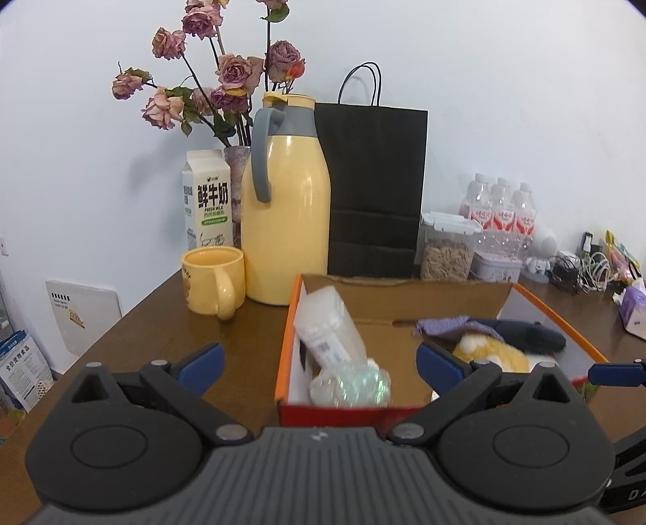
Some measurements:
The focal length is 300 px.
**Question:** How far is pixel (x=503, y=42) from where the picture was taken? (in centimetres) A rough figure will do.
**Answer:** 47

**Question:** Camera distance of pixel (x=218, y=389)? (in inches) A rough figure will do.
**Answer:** 11

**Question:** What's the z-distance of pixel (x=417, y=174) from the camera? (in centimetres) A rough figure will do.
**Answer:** 51

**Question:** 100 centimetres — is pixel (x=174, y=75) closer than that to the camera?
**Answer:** Yes.

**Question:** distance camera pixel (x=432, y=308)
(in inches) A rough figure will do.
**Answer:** 16

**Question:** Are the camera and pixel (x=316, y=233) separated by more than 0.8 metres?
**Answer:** No.

